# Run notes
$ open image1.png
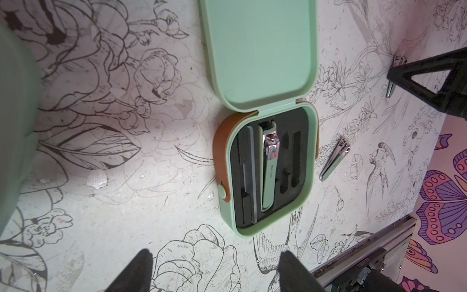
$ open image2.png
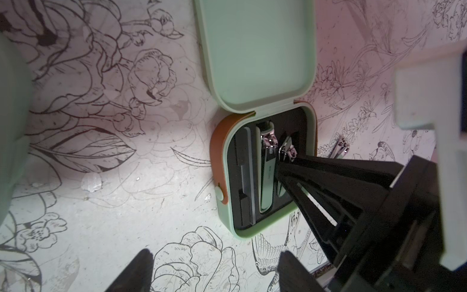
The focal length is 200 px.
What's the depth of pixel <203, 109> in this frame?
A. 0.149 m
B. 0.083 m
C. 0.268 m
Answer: A. 0.149 m
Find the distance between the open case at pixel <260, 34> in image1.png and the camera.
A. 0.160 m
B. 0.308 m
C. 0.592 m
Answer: A. 0.160 m
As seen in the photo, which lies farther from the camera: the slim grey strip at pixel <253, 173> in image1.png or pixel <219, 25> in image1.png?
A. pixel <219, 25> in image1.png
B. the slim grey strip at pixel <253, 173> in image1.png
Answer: B. the slim grey strip at pixel <253, 173> in image1.png
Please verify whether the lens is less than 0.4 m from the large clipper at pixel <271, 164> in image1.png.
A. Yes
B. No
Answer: A. Yes
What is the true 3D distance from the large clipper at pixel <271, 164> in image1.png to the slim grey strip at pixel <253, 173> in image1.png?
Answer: 0.019 m
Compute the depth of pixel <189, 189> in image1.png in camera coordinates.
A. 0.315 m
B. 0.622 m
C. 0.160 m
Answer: C. 0.160 m
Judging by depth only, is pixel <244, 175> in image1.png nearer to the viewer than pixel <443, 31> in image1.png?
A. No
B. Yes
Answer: B. Yes
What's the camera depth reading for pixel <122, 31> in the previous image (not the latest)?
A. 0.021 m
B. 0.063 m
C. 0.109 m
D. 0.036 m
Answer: C. 0.109 m
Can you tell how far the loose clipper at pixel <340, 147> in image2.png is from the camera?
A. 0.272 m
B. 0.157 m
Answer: A. 0.272 m
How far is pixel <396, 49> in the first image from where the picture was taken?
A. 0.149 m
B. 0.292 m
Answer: B. 0.292 m
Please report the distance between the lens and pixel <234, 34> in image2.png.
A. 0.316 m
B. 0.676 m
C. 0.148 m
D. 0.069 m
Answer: C. 0.148 m
